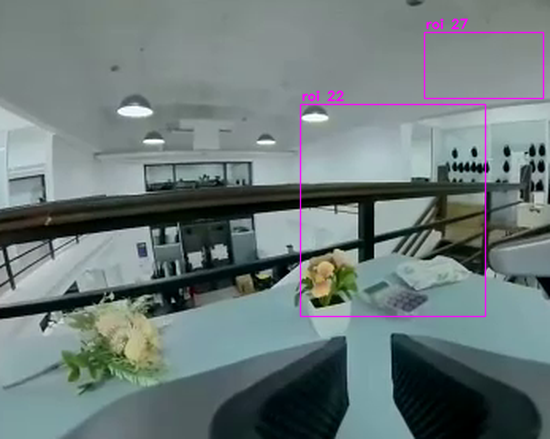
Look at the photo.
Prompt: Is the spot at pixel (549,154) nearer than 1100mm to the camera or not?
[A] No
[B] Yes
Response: [A]

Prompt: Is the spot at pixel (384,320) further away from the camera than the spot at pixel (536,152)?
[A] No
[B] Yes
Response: [A]

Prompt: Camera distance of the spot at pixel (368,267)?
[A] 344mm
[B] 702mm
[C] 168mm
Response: [B]

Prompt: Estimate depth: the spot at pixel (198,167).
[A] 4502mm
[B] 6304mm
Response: [B]

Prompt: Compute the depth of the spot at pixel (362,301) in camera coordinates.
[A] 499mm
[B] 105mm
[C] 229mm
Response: [A]

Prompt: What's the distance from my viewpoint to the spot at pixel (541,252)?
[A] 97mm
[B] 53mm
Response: [A]

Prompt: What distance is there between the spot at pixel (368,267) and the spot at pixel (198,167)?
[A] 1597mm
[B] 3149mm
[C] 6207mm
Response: [C]

